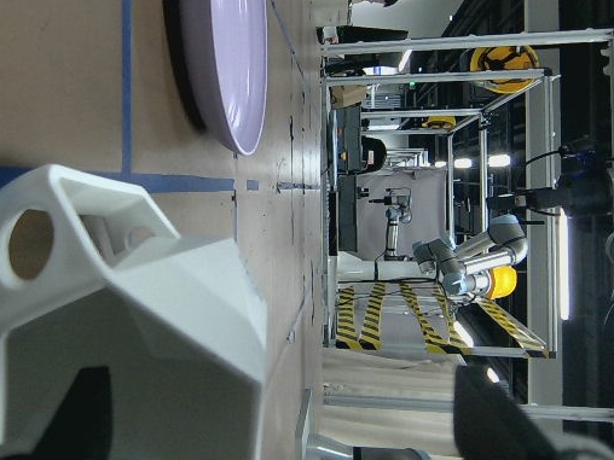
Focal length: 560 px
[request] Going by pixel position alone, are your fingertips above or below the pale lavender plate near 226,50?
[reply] Below
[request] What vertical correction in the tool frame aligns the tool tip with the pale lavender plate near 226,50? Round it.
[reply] 5 inches up
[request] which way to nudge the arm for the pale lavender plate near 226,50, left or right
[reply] Left
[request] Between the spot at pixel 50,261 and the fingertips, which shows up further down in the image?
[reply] The fingertips
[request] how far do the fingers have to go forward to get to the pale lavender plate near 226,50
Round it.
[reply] Roughly 11 inches
